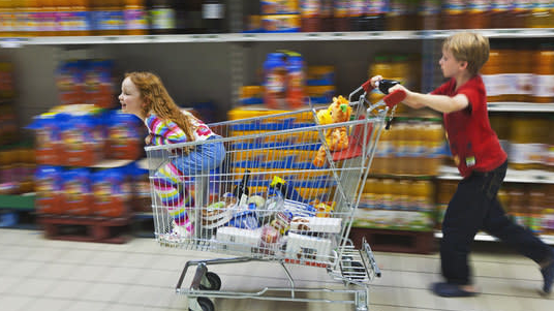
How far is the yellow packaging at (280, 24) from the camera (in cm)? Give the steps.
Endpoints: (261, 23), (300, 23)
Real span ≈ 25.8 cm
Span in pixels = 300 − 261 = 39 px
Focal length ≈ 560 px
Depth = focal length × real span ÷ span in pixels = 560 × 25.8 ÷ 39 = 370.5 cm
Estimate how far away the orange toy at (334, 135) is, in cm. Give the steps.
Endpoints: (343, 96), (317, 166)
Real span ≈ 36.8 cm
Span in pixels = √((343 − 317)² + (166 − 96)²) = 75 px
Depth = focal length × real span ÷ span in pixels = 560 × 36.8 ÷ 75 = 274.8 cm
